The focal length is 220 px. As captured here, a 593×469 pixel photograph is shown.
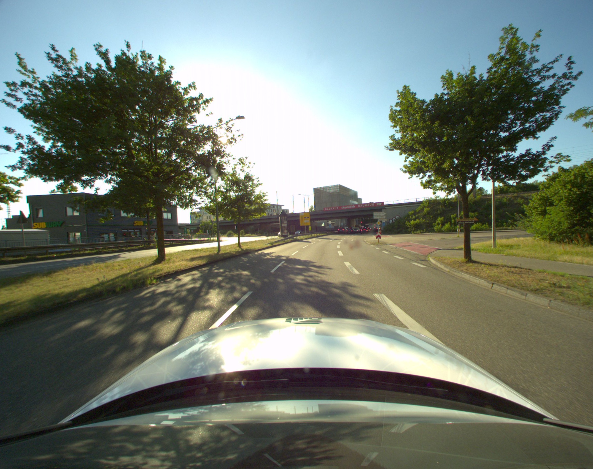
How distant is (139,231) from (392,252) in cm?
3792

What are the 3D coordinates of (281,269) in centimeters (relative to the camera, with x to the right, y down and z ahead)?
(-82, 151, 930)

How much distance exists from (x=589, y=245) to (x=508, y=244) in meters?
3.63

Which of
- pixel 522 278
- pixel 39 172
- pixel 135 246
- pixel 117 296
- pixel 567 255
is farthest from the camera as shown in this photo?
pixel 135 246

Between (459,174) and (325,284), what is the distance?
6.82 m

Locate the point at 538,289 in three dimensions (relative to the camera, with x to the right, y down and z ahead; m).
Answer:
(5.52, 1.29, 5.14)

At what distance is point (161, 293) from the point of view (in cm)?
579

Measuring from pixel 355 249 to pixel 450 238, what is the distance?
55.2ft

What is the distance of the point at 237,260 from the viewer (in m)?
12.2

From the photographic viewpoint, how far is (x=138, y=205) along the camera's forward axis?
796 centimetres

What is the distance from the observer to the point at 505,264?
849 centimetres

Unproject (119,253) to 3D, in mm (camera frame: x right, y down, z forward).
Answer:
(-15053, 1683, 18434)

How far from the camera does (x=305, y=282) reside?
7007mm

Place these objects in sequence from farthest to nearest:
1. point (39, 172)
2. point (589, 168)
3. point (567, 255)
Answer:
point (589, 168) > point (567, 255) > point (39, 172)

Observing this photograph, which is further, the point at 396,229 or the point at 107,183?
the point at 396,229

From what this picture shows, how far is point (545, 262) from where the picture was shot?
883 centimetres

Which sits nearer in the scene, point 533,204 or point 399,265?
point 399,265

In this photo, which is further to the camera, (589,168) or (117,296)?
(589,168)

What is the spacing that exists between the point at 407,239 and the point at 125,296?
30.1m

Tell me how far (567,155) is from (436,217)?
40.6 m

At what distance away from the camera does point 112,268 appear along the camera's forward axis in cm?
926

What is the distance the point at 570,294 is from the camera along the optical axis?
4559mm

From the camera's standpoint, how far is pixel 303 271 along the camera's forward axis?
8894mm
